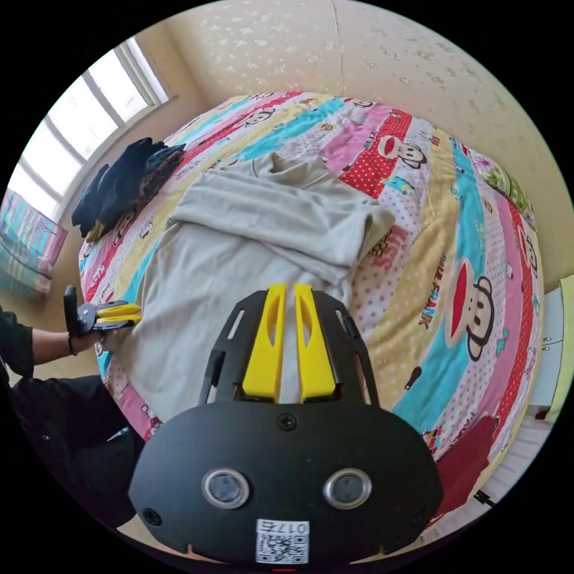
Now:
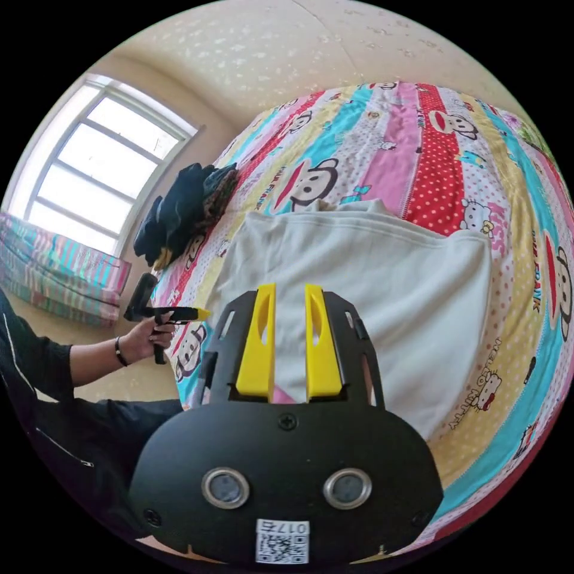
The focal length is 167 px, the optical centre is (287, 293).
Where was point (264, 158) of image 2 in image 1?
[210, 146]
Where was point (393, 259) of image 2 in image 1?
[273, 262]
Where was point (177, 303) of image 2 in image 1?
[101, 279]
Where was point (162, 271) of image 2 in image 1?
[93, 243]
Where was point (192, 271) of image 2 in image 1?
[117, 248]
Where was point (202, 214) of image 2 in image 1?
[137, 192]
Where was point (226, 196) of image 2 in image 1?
[163, 176]
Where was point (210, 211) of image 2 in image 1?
[144, 190]
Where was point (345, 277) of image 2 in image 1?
[231, 272]
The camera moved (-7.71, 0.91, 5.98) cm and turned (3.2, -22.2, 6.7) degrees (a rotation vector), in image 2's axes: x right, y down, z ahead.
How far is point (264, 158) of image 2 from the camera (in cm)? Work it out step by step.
Match in image 1: (210, 146)
Lens distortion: too large to triangulate
Depth ≈ 53.6 cm
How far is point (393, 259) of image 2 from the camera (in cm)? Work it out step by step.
Match in image 1: (273, 262)
Lens distortion: too large to triangulate
Depth ≈ 21.7 cm
